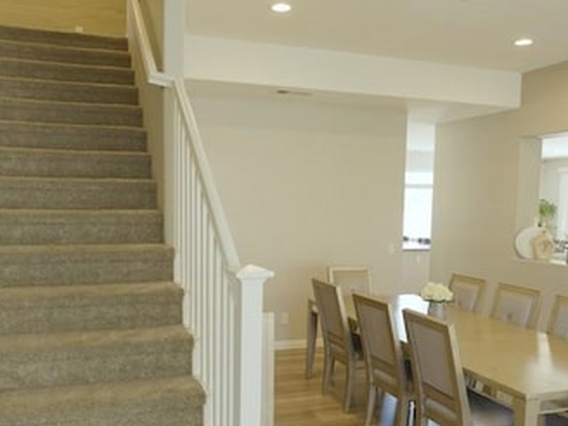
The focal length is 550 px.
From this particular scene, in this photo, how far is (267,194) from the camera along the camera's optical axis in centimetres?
564

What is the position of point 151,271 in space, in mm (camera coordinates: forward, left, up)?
(2860, 698, -307)

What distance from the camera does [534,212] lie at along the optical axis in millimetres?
6020

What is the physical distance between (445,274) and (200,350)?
5.10m

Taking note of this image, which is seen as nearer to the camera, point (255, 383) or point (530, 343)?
point (255, 383)

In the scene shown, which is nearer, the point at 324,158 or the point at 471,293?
the point at 471,293

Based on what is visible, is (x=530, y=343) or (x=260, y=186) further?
(x=260, y=186)

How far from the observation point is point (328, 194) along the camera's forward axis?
5.87m

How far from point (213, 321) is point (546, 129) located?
15.0 ft

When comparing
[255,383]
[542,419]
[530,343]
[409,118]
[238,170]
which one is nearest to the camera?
[255,383]

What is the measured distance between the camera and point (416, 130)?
8.49m

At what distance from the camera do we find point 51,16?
5.53 metres

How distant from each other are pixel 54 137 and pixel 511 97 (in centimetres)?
450

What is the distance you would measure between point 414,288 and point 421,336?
17.9ft

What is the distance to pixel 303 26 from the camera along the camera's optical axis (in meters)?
4.45

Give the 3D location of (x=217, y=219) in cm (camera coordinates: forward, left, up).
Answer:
(215, 26, -3)

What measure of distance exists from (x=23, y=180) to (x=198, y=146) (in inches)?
47.5

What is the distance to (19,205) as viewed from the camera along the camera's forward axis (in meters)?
3.03

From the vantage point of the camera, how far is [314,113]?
19.1 ft

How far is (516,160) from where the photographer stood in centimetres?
590

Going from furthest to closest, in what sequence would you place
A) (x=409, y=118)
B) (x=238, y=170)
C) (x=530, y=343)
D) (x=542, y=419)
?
(x=409, y=118) > (x=238, y=170) > (x=530, y=343) > (x=542, y=419)

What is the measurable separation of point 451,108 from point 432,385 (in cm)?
363

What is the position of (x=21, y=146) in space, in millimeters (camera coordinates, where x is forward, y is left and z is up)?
(3371, 1615, 406)
